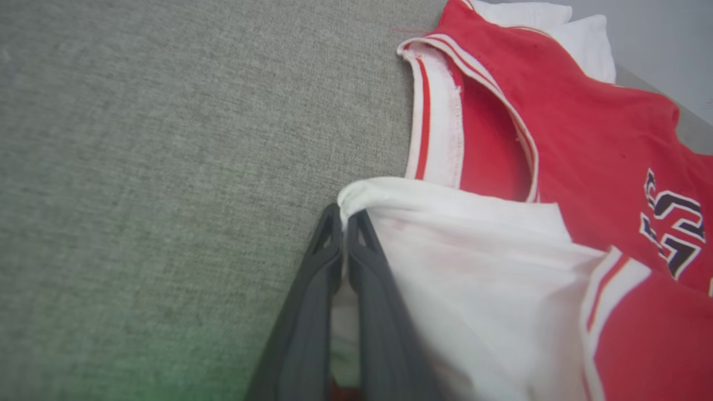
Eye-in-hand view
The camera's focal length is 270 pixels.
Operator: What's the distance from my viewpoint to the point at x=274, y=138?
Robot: 4.2 inches
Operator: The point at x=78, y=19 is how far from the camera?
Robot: 4.0 inches
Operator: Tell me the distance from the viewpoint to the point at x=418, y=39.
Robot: 5.7 inches
